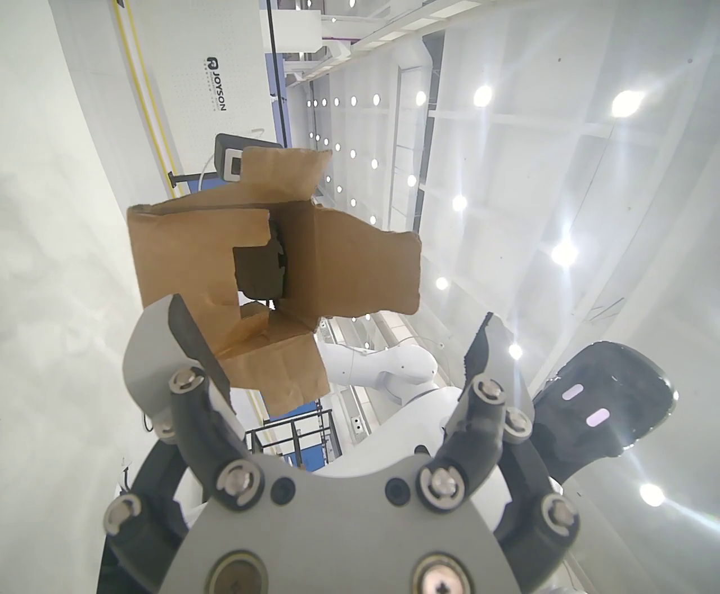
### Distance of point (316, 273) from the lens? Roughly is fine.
15 centimeters.

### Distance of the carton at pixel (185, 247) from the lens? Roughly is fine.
12 centimeters.

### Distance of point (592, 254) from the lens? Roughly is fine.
330 centimeters.

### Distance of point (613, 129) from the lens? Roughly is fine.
277 centimeters.

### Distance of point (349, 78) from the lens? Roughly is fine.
623 centimeters.

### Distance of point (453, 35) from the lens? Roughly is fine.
398 centimeters.

